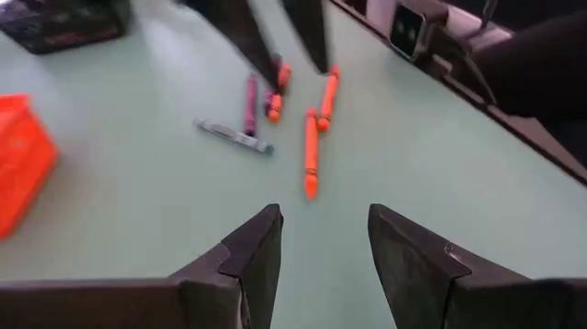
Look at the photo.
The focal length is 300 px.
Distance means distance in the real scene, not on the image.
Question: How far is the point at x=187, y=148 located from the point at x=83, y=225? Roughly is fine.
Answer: About 4 inches, straight-line.

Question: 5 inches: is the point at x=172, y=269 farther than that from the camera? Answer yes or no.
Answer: Yes

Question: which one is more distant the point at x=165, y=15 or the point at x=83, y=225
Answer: The point at x=165, y=15 is further.

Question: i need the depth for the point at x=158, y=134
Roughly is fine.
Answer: Approximately 11 inches.

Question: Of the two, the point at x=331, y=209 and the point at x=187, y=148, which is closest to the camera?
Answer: That would be the point at x=331, y=209.

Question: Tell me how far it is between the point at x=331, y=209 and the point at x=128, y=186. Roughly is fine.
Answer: Just about 6 inches.

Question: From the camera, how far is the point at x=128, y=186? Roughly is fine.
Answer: Maybe 10 inches.

